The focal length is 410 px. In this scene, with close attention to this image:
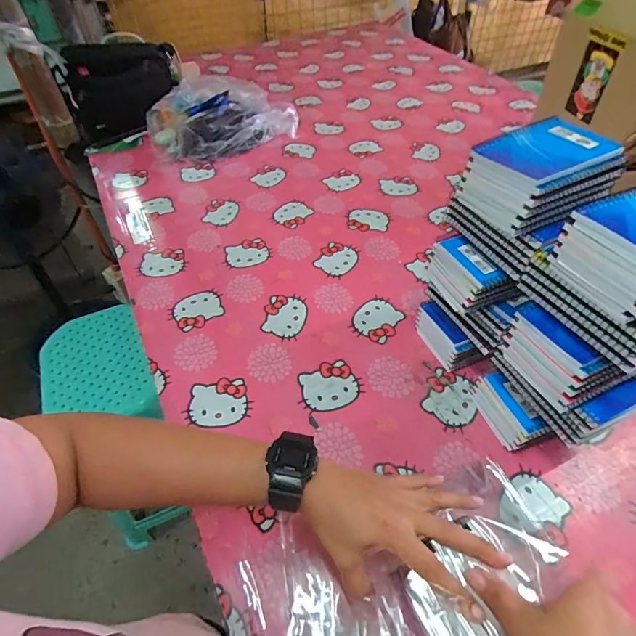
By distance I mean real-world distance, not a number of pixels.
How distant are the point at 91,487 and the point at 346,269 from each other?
511 mm

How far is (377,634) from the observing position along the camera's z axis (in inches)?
15.32

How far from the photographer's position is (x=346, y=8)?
173.8cm

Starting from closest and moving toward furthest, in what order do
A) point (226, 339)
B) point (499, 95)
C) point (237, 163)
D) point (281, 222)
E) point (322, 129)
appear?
1. point (226, 339)
2. point (281, 222)
3. point (237, 163)
4. point (322, 129)
5. point (499, 95)

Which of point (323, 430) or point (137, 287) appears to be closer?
point (323, 430)

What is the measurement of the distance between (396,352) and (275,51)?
1378 mm

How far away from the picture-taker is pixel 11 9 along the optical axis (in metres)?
0.789

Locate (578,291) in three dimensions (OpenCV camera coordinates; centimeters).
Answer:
(23.5, -2.4, 36.7)

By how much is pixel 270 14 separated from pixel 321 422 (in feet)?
5.912

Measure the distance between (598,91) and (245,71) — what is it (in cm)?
113.9

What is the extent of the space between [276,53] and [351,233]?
41.52 inches

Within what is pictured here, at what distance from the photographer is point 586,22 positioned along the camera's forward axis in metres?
0.742

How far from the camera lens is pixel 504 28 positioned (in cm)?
202.4

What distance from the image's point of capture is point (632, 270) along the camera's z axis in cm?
31.5

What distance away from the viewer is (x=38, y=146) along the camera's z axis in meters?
1.691

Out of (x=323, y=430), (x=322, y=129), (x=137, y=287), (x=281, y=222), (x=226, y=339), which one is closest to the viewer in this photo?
(x=323, y=430)

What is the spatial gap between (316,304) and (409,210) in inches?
12.51

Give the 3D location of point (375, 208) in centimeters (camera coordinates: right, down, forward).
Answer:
(11.9, -22.7, 84.0)

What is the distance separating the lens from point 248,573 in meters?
0.420

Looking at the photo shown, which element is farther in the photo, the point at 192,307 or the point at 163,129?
the point at 163,129

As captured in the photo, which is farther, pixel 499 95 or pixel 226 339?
pixel 499 95

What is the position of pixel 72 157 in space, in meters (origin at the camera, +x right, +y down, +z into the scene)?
(-0.613, -0.400, 1.018)

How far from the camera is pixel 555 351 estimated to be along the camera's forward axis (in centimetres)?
40.2
